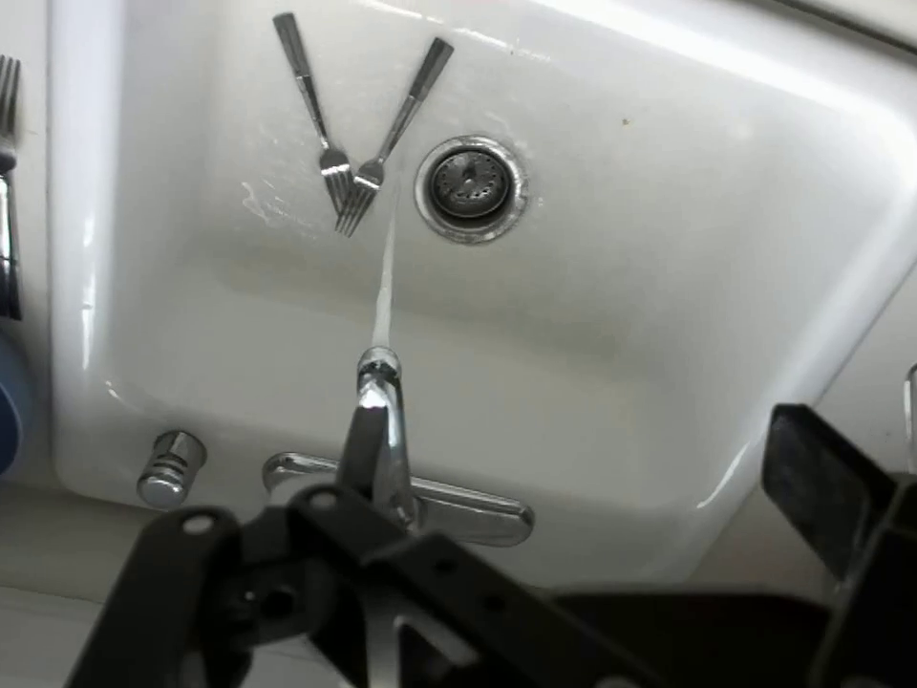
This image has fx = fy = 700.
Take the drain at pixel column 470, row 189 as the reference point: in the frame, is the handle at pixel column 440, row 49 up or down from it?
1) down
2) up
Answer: 2
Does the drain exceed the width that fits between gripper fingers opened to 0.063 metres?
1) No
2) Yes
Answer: 2
